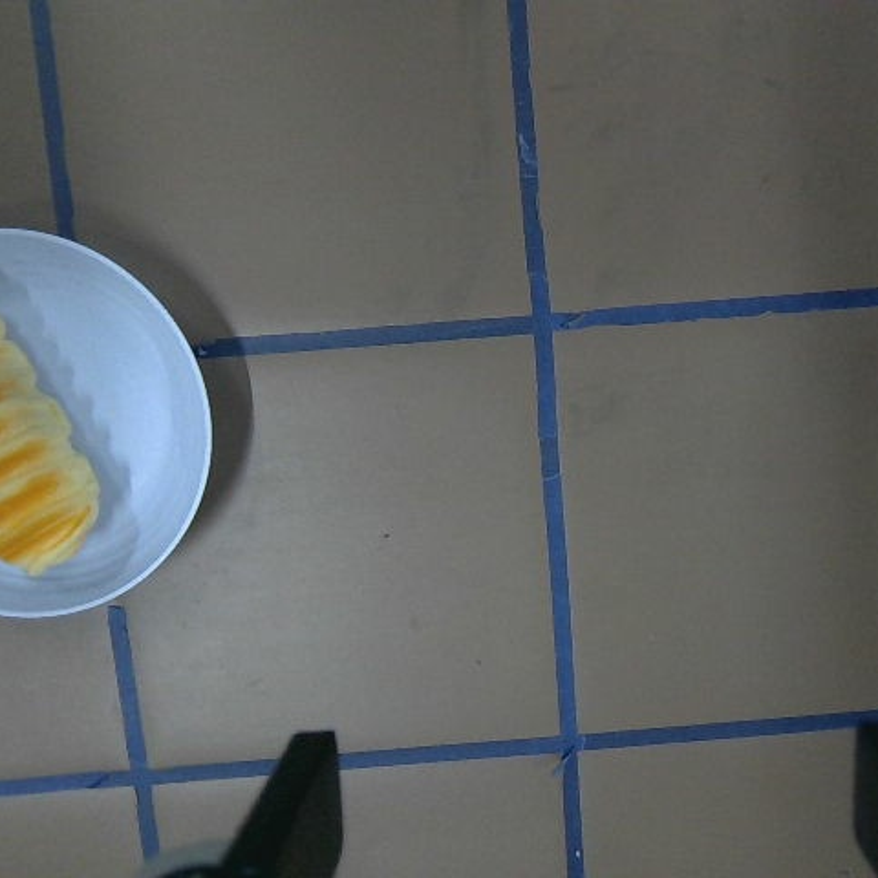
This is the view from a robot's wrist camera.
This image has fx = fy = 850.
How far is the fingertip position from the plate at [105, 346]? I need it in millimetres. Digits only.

386

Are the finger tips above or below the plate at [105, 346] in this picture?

below

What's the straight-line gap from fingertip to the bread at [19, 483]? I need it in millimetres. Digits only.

369

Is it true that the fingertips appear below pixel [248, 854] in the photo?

no

